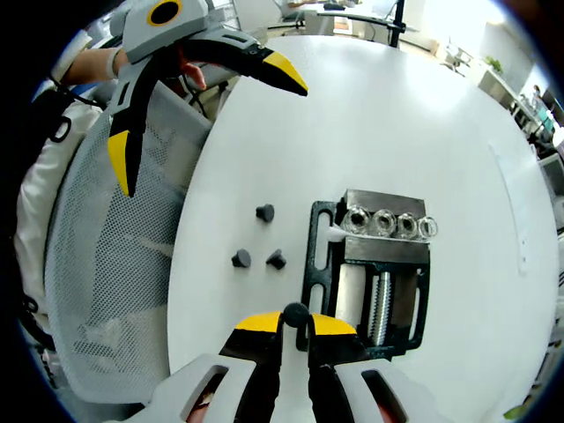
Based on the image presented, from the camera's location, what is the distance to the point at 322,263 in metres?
0.18

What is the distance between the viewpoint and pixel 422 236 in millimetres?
129

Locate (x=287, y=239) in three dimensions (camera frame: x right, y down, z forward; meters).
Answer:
(-0.004, 0.016, 0.190)

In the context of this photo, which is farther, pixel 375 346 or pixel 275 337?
pixel 375 346

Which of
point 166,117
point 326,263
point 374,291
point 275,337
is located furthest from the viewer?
point 166,117

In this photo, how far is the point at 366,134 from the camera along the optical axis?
0.22 m

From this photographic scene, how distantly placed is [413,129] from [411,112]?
0.05 m

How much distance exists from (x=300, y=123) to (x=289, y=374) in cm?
31.0

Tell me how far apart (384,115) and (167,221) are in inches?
14.43

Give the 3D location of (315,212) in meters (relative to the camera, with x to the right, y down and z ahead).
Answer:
(0.025, -0.011, 0.190)

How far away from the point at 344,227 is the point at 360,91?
0.28m

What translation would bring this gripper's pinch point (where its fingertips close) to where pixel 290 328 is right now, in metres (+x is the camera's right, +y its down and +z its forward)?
(-0.005, 0.041, 0.038)

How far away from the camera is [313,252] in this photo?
0.18 meters

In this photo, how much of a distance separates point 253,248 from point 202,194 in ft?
0.33

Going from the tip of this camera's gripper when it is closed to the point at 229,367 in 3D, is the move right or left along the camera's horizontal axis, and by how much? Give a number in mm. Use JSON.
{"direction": "left", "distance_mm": 26}

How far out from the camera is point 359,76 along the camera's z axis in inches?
10.81

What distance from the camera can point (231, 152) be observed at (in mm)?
230

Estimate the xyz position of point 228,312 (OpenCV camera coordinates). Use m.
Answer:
(-0.065, 0.093, 0.172)

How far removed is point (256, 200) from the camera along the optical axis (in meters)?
0.20

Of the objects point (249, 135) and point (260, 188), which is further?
point (249, 135)

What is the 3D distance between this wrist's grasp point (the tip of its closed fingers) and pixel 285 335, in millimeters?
61

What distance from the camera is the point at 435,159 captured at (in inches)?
8.06

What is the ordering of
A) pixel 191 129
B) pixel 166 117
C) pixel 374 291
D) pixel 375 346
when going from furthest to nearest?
1. pixel 191 129
2. pixel 166 117
3. pixel 374 291
4. pixel 375 346

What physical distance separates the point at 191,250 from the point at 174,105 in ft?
0.71

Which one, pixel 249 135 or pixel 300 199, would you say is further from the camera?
pixel 249 135

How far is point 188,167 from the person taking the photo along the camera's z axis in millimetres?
247

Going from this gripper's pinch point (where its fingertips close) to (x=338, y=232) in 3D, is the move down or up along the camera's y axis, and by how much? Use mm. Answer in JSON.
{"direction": "up", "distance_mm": 55}
